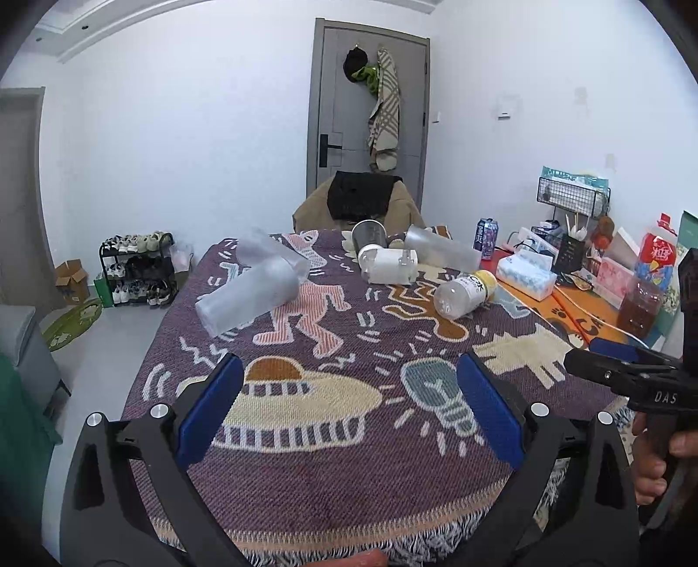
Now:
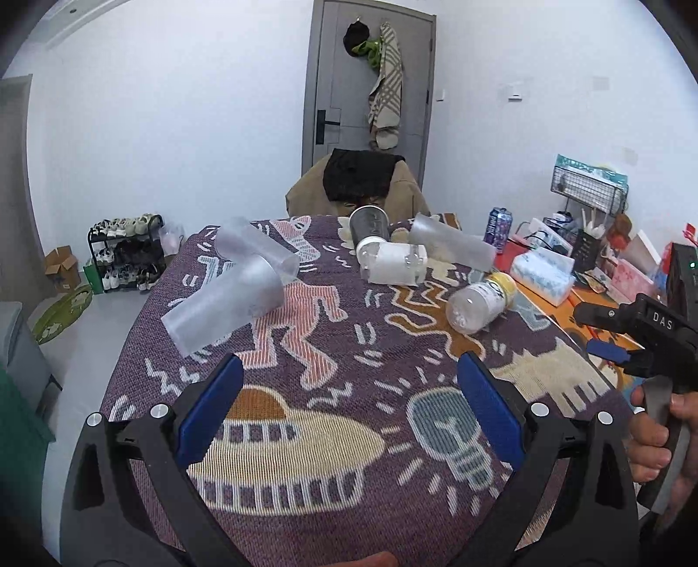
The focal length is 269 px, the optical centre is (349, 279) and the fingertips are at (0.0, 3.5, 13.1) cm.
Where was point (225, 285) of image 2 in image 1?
[249, 280]
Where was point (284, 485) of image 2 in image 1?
[299, 428]
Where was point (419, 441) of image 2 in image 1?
[411, 396]
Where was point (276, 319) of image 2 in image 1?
[291, 309]
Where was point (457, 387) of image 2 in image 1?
[443, 359]
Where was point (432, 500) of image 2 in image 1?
[423, 441]
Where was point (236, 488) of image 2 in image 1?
[258, 432]
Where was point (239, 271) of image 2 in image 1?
[261, 269]
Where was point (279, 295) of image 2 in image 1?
[295, 289]
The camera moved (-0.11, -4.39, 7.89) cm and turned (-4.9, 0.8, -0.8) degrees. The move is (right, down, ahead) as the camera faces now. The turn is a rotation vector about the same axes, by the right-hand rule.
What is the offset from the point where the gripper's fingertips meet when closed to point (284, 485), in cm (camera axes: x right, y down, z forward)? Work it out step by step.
In image 1: (299, 428)
Lens distortion: too large to triangulate
Depth ≈ 17.1 cm
Right of the camera ≈ -5.4 cm
Down from the camera ≈ 17.3 cm
From the fingertips = (right, down, depth) − fingertips = (-5.4, 17.3, 17.1) − (0.0, 3.5, 13.1) = (-5.4, 13.8, 4.0) cm
Between the fingers? no
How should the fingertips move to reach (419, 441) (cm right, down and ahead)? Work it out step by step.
In image 1: (411, 396)
Lens distortion: too large to triangulate
Depth ≈ 21.7 cm
Right of the camera ≈ 6.7 cm
Down from the camera ≈ 15.5 cm
From the fingertips = (right, down, depth) − fingertips = (6.7, 15.5, 21.7) − (0.0, 3.5, 13.1) = (6.7, 12.0, 8.6) cm
Between the fingers? no
